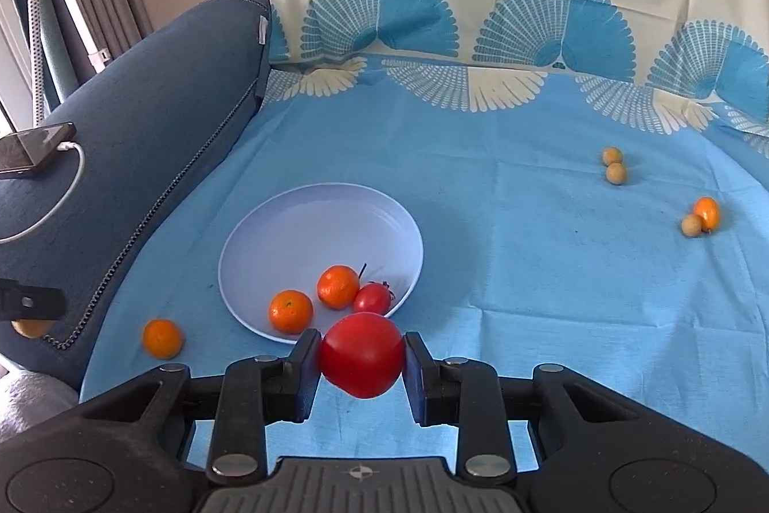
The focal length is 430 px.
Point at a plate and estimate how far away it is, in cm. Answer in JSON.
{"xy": [308, 230], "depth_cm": 44.6}
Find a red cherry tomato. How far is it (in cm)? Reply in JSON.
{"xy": [362, 351], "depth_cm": 12.4}
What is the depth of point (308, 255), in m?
0.426
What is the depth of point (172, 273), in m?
0.422
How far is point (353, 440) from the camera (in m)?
0.303
